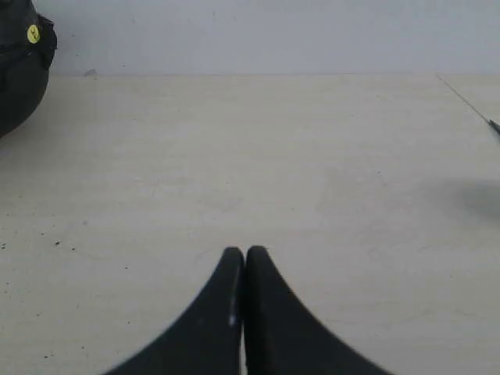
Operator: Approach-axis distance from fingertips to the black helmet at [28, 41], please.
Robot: About 13.5 inches along the axis.
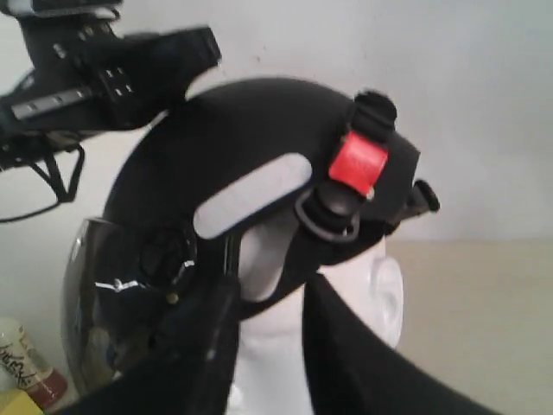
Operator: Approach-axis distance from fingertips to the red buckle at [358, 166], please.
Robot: About 3.5 inches along the axis.
